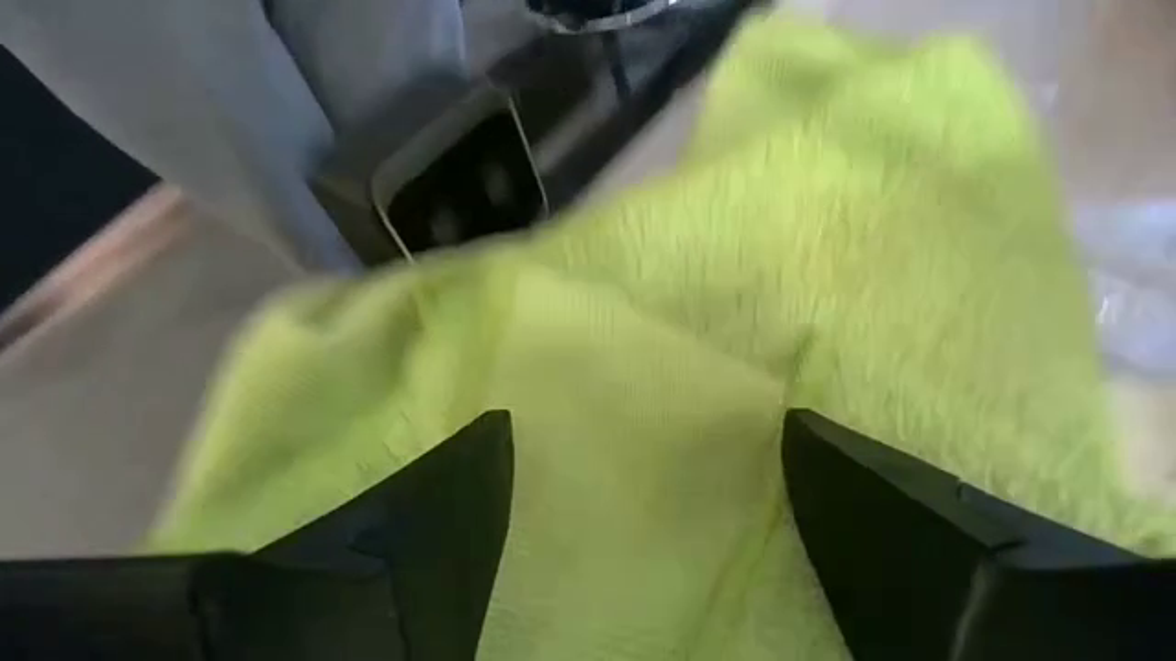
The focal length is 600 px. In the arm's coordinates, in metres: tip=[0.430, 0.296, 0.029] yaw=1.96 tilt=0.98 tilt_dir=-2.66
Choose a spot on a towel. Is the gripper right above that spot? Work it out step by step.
Towel: at (737, 276)
Spot straight below the gripper: (659, 445)
Error right in the picture ≈ 0.019 m
Error up in the picture ≈ 0.040 m
Picture right, in the arm's axes = (cos(yaw), sin(yaw)) = (cos(1.96), sin(1.96)) = (-0.379, 0.925)
Picture up, in the arm's axes = (-sin(yaw), cos(yaw)) = (-0.925, -0.379)
Move = error right * picture right + error up * picture up = 0.019 * (-0.379, 0.925) + 0.040 * (-0.925, -0.379) = (-0.044, 0.002) m
Goal = tip + move = (0.430, 0.296) + (-0.044, 0.002) = (0.386, 0.298) m
Distance to move = sqrt((-0.044)^2 + 0.002^2) = 0.044 m
Lined up (within 0.02 m)? 0.044 >= 0.02, so no
